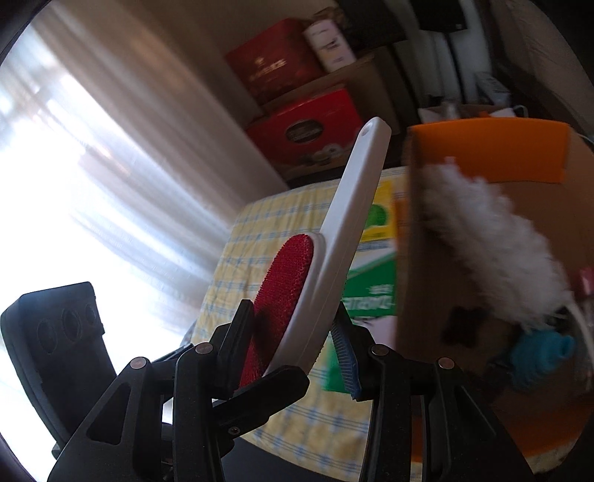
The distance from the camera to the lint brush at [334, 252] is 9.5 cm.
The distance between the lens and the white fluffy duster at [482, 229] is 13.4 cm.
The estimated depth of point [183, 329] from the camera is 57.4 cm.
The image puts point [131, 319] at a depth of 46.0 cm.
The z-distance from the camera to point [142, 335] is 48.2 cm.
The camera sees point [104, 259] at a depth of 38.7 cm.
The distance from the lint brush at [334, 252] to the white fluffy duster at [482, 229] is 14.1 cm.
